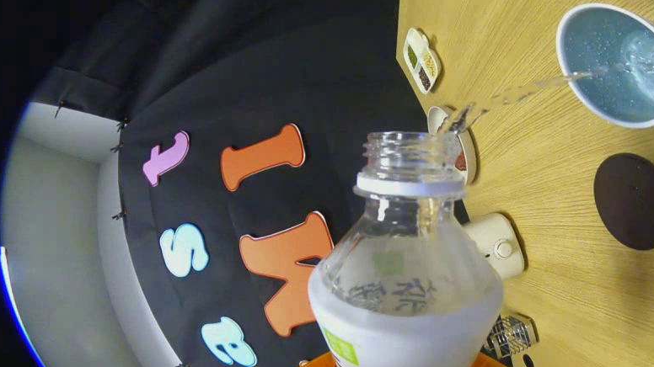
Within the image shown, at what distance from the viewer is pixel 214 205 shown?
908 millimetres

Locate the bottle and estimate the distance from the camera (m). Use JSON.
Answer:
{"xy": [404, 296], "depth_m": 0.060}

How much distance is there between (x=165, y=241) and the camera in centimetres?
96.0

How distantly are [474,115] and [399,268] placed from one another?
47.3cm

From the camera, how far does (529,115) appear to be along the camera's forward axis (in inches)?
10.45

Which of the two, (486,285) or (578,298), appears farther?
(578,298)

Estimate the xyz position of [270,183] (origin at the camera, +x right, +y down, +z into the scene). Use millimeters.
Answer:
(-179, -3, 859)

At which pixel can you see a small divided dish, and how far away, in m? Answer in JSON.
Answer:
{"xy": [421, 60], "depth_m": 0.549}

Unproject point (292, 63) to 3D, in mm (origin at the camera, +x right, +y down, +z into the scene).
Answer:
(-161, -523, 960)

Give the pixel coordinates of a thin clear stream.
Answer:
(528, 92)

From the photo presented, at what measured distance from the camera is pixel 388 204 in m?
0.073

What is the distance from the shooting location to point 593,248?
181 millimetres

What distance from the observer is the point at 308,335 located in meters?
0.716

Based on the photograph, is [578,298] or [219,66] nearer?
[578,298]

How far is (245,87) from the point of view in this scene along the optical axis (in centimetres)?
99.5

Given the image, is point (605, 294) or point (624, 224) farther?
point (605, 294)

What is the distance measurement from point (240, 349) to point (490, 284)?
1.014 m

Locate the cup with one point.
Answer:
[634,67]

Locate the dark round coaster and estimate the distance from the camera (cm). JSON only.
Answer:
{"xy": [635, 201], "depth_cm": 11.9}

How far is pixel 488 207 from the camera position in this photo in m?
0.473

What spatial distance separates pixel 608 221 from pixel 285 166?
0.809 m

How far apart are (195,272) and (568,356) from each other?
108.4 centimetres

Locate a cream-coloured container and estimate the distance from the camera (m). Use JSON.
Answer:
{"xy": [499, 244], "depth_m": 0.346}
